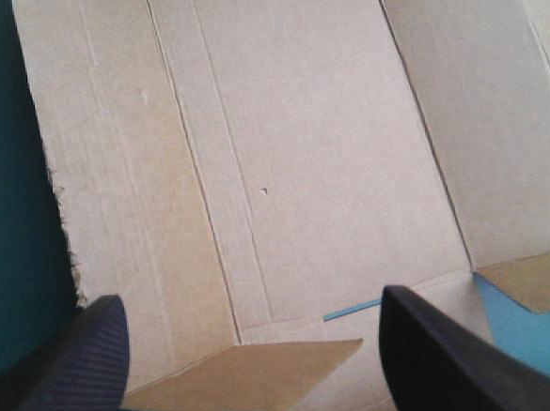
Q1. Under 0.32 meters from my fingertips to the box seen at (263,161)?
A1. Yep.

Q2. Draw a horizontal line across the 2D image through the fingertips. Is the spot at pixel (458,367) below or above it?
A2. Below.

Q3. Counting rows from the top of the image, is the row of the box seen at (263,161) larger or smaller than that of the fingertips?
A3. Smaller.

